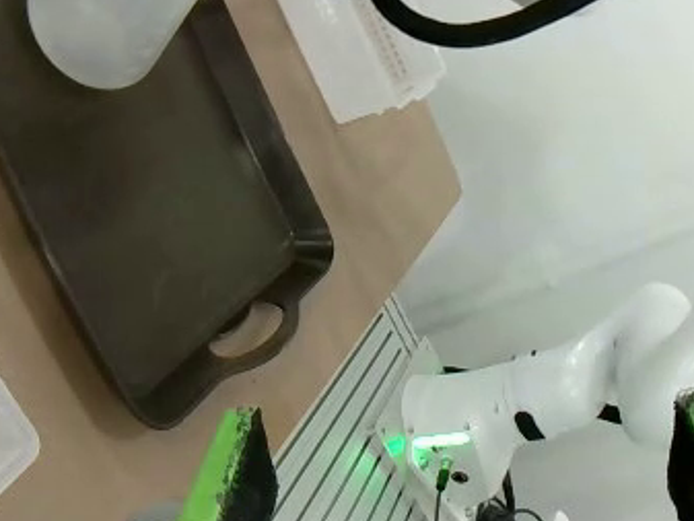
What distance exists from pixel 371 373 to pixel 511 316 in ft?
3.49

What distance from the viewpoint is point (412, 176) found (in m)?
0.92

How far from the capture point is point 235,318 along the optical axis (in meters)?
0.54

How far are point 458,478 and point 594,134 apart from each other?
3.323 feet

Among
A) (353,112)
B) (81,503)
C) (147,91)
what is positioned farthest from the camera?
(353,112)

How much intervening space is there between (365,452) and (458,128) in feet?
3.52

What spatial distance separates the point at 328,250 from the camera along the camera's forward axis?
2.083 feet

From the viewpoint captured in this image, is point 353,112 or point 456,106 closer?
point 353,112

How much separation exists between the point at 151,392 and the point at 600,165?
151.9cm

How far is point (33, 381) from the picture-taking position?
38.0 cm

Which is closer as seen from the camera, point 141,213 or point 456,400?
point 141,213

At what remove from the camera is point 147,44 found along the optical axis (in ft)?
1.48

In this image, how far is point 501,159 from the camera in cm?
181.5

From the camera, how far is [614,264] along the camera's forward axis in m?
1.84

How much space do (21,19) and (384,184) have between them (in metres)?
0.48

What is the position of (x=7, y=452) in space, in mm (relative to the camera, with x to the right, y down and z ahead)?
(-142, 81, 284)

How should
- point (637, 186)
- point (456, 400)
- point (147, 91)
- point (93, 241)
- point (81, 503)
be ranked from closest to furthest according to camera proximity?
point (81, 503), point (93, 241), point (147, 91), point (456, 400), point (637, 186)

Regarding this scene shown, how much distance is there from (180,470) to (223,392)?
74 millimetres

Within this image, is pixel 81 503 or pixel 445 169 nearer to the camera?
pixel 81 503

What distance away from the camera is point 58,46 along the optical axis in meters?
0.43

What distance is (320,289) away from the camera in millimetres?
661

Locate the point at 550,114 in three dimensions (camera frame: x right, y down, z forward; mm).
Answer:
(486, -349, 1723)

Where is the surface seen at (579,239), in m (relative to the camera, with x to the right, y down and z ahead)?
(0.590, -0.048, 1.842)
